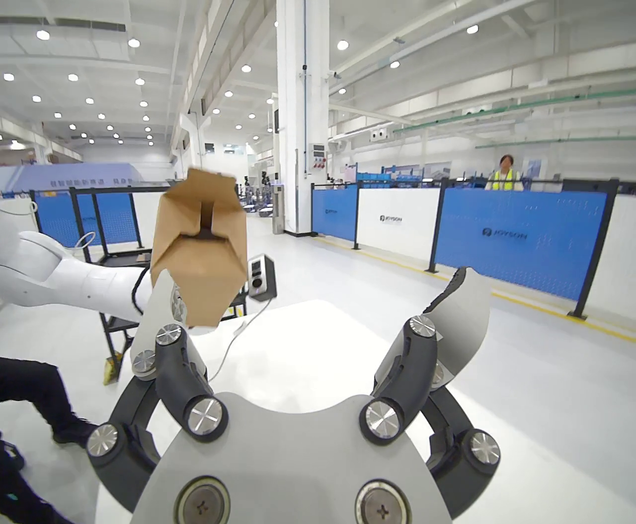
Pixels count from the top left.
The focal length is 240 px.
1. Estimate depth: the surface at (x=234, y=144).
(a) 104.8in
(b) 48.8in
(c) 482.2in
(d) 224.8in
(d) 224.8in
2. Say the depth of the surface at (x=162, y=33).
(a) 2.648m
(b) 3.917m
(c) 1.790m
(b) 3.917m
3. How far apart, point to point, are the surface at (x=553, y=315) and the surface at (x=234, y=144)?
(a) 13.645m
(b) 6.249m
(b) 6.249m
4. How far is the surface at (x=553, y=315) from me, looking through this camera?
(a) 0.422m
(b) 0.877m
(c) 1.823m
(c) 1.823m
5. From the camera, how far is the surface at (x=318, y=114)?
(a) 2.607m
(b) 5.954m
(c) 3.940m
(c) 3.940m
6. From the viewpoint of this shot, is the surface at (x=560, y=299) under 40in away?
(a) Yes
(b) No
(b) No
